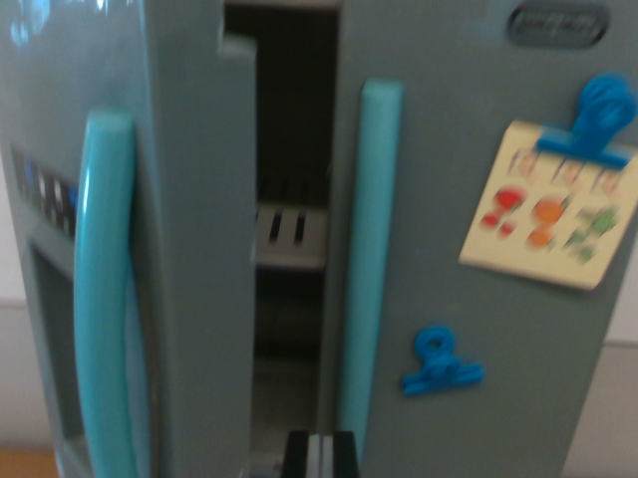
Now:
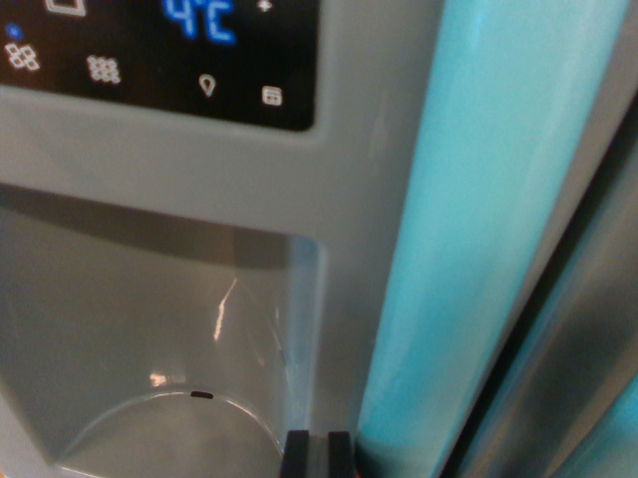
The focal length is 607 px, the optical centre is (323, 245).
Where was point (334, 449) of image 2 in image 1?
on the gripper
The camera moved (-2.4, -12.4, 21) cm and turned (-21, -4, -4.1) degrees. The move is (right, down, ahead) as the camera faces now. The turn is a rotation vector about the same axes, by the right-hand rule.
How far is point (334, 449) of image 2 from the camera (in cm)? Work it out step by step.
Same point in image 1: it moves with the camera, so can't triangulate
Depth by eye ≈ 13.5 cm
